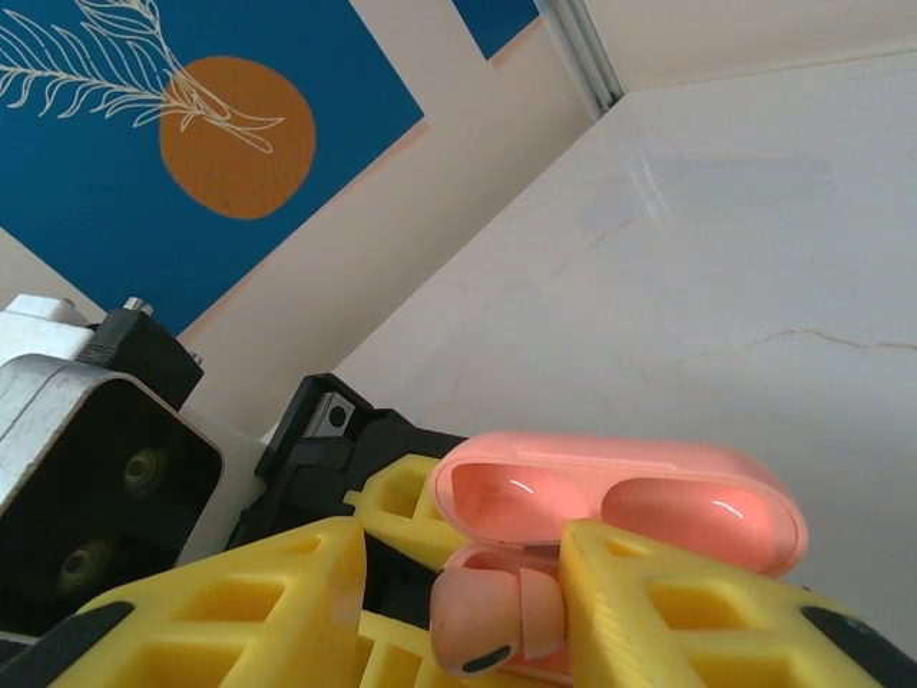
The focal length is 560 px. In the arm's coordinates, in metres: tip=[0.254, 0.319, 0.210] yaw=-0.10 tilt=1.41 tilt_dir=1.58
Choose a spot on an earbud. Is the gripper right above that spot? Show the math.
Earbud: at (489, 615)
Spot straight below the gripper: (474, 556)
Gap right in the image: about 0.003 m
Gap up in the image: about -0.012 m
Image right, in the arm's axes = (cos(yaw), sin(yaw)) = (cos(-0.10), sin(-0.10)) = (0.995, -0.100)
Image up, in the arm's axes = (-sin(yaw), cos(yaw)) = (0.100, 0.995)
Move = gap right * image right + gap up * image up = 0.003 * (0.995, -0.100) + (-0.012) * (0.100, 0.995) = (0.002, -0.012) m
Target = tip + move = (0.254, 0.319) + (0.002, -0.012) = (0.256, 0.307) m
Distance to move = sqrt(0.002^2 + (-0.012)^2) = 0.012 m
Lined up (within 0.02 m)? 0.012 < 0.02, so yes
